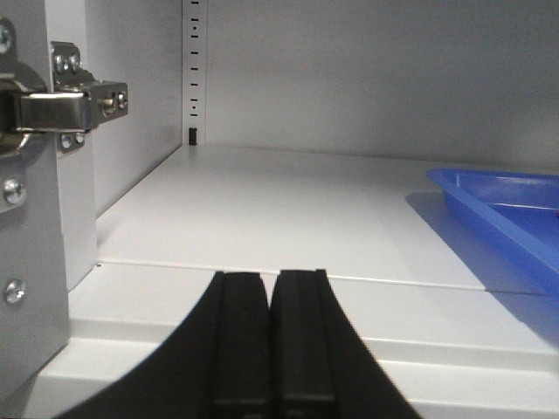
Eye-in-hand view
(1) depth from camera for the tray at pixel column 507, row 196
Reply in plain English.
Solution: 390 mm or so.
(2) Which one is more in the foreground, the metal door hinge at pixel column 61, row 99 or the spot at pixel column 203, row 239? Reply in plain English.
Solution: I'd say the metal door hinge at pixel column 61, row 99.
(3) In this photo, does the spot at pixel column 527, row 242 lie less than 100 mm from the point the shot was taken from?
Solution: No.
(4) I need to know which of the spot at pixel column 447, row 65 and the spot at pixel column 290, row 218 is farther from the camera. Reply in plain English.
Solution: Looks like the spot at pixel column 447, row 65.
(5) distance camera the spot at pixel column 302, row 122
Reply in plain English.
Solution: Depth: 578 mm.
(6) Less than 1000 mm from the camera: is that where the spot at pixel column 162, row 38 is?
Solution: Yes.
(7) So how far away from us is the spot at pixel column 140, row 140 in this picture? Reply in plain English.
Solution: Close to 397 mm.
(8) What's the as-the-crow-flies distance from the tray at pixel column 507, row 196 to the spot at pixel column 203, row 239? Reply in plain English.
Solution: Roughly 279 mm.
